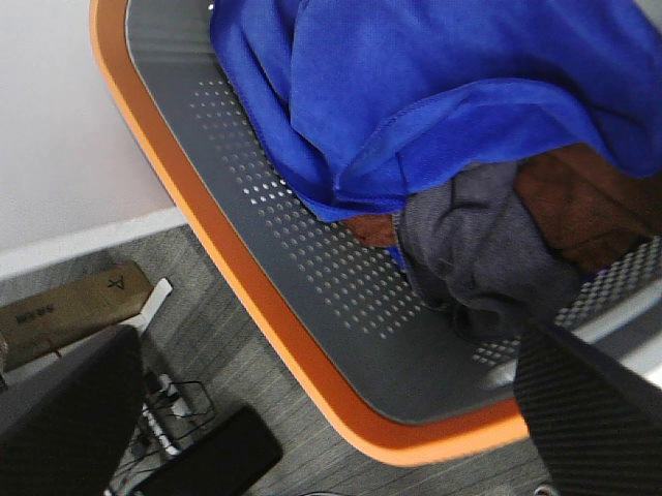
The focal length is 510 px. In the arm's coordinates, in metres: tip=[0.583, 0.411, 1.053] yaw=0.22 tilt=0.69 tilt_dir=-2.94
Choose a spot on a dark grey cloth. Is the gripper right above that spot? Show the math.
Dark grey cloth: at (476, 249)
Going straight down, the gripper lands at: (602, 164)
Error right in the picture ≈ -0.061 m
Error up in the picture ≈ -0.065 m
Picture right, in the arm's axes = (cos(yaw), sin(yaw)) = (cos(0.22), sin(0.22)) = (0.976, 0.218)
Picture up, in the arm's axes = (-sin(yaw), cos(yaw)) = (-0.218, 0.976)
Move = error right * picture right + error up * picture up = -0.061 * (0.976, 0.218) + (-0.065) * (-0.218, 0.976) = (-0.045, -0.077) m
New position = tip + move = (0.583, 0.411) + (-0.045, -0.077) = (0.538, 0.334) m
Length of the move = sqrt((-0.045)^2 + (-0.077)^2) = 0.089 m
Lined up (within 0.02 m)? 0.089 >= 0.02, so no
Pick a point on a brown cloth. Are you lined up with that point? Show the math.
Brown cloth: at (590, 203)
Going straight down, the gripper lands at: (602, 164)
Error right in the picture ≈ -0.001 m
Error up in the picture ≈ -0.024 m
Picture right, in the arm's axes = (cos(yaw), sin(yaw)) = (cos(0.22), sin(0.22)) = (0.976, 0.218)
Picture up, in the arm's axes = (-sin(yaw), cos(yaw)) = (-0.218, 0.976)
Move = error right * picture right + error up * picture up = -0.001 * (0.976, 0.218) + (-0.024) * (-0.218, 0.976) = (0.004, -0.024) m
New position = tip + move = (0.583, 0.411) + (0.004, -0.024) = (0.587, 0.387) m
Length of the move = sqrt(0.004^2 + (-0.024)^2) = 0.024 m
Lined up (within 0.02 m)? 0.024 >= 0.02, so no
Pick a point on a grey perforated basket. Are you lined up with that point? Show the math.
Grey perforated basket: at (310, 279)
Going straight down, the gripper lands at: (602, 164)
Error right in the picture ≈ -0.152 m
Error up in the picture ≈ -0.092 m
Picture right, in the arm's axes = (cos(yaw), sin(yaw)) = (cos(0.22), sin(0.22)) = (0.976, 0.218)
Picture up, in the arm's axes = (-sin(yaw), cos(yaw)) = (-0.218, 0.976)
Move = error right * picture right + error up * picture up = -0.152 * (0.976, 0.218) + (-0.092) * (-0.218, 0.976) = (-0.128, -0.123) m
New position = tip + move = (0.583, 0.411) + (-0.128, -0.123) = (0.455, 0.288) m
Length of the move = sqrt((-0.128)^2 + (-0.123)^2) = 0.178 m
Lined up (within 0.02 m)? 0.178 >= 0.02, so no
